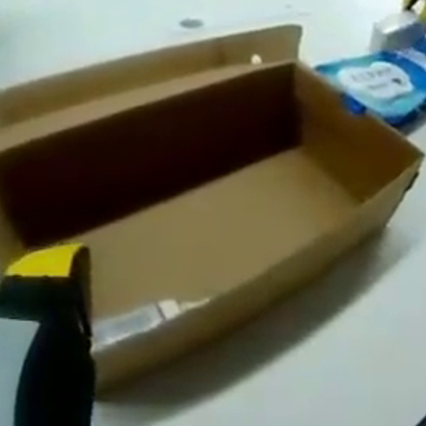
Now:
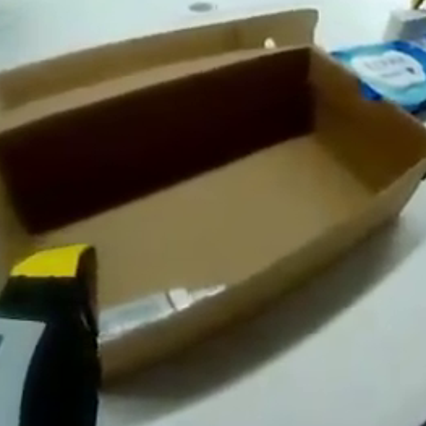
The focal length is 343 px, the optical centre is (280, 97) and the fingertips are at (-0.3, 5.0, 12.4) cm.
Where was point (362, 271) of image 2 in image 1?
[349, 281]
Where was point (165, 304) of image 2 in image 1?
[155, 315]
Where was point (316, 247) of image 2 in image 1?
[305, 255]
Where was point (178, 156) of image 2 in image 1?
[169, 171]
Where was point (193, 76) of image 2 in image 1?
[183, 94]
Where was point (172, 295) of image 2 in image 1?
[162, 306]
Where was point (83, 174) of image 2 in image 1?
[77, 190]
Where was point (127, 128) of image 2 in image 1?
[119, 146]
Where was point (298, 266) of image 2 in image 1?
[289, 274]
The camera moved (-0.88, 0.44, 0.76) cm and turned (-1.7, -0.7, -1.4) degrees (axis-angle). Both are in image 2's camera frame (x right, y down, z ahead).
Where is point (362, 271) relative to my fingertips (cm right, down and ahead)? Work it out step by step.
Match in image 1: (349, 281)
Lens distortion: too large to triangulate
Depth: about 23.4 cm
Right of the camera: about 6.2 cm
Down from the camera: about 13.3 cm
From the fingertips = (right, down, depth) - fingertips = (6.2, 13.3, 23.4) - (-0.3, 5.0, 12.4) = (6.5, 8.3, 11.0) cm
Between the fingers? no
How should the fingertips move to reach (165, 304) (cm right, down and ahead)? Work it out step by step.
Match in image 1: (155, 315)
Lens distortion: too large to triangulate
Depth: about 16.6 cm
Right of the camera: about -6.8 cm
Down from the camera: about 12.1 cm
From the fingertips = (right, down, depth) - fingertips = (-6.8, 12.1, 16.6) - (-0.3, 5.0, 12.4) = (-6.5, 7.1, 4.2) cm
Between the fingers? no
